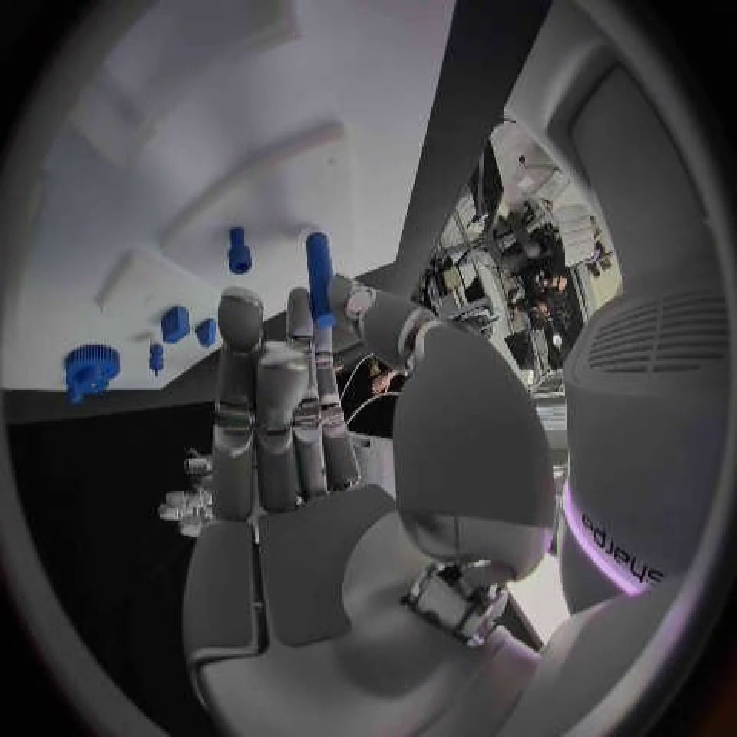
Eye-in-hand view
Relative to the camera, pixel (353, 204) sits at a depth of 13 cm.
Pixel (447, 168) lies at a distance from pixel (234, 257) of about 16 cm.
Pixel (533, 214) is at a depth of 163 cm.
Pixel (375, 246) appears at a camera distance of 19 cm.
